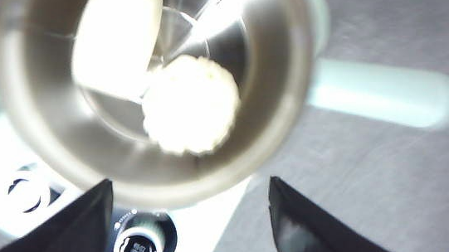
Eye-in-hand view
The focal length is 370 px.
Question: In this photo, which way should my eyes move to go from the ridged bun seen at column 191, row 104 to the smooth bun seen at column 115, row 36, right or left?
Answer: left

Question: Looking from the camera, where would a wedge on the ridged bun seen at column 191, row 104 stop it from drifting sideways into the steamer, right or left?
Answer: right

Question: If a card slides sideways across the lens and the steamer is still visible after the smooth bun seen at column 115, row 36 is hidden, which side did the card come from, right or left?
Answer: left

